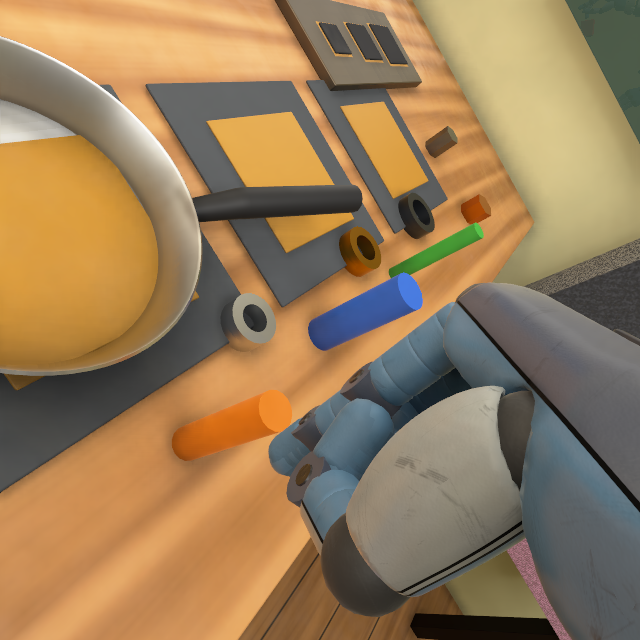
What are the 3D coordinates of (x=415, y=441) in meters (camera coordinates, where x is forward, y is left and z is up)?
(0.082, -0.016, -0.020)

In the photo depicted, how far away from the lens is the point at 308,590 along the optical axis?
1.171 metres

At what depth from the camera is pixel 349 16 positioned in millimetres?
640

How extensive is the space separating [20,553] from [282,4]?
56.3 cm

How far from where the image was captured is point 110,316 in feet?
0.869

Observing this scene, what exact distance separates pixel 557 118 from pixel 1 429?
0.980 metres

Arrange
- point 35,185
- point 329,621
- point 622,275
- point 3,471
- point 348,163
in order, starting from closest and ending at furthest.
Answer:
1. point 3,471
2. point 35,185
3. point 348,163
4. point 622,275
5. point 329,621

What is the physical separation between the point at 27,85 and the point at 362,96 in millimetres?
425

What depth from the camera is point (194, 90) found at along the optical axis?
384 millimetres

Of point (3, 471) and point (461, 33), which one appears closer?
point (3, 471)

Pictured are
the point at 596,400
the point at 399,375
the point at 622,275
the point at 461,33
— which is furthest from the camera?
the point at 461,33

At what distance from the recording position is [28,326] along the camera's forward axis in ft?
0.767

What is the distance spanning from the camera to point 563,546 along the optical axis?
61 mm

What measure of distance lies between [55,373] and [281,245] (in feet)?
0.710

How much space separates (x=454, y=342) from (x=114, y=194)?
0.847 ft

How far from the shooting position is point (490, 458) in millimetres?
73

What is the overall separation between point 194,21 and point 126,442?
367 millimetres

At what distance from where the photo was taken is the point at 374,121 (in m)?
0.596

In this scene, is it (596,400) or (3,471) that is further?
(3,471)

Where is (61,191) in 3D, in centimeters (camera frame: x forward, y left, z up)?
(27.1, 14.5, 7.2)

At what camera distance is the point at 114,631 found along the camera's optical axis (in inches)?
8.62

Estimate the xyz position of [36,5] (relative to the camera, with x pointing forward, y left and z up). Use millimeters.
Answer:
(312, 183, 203)
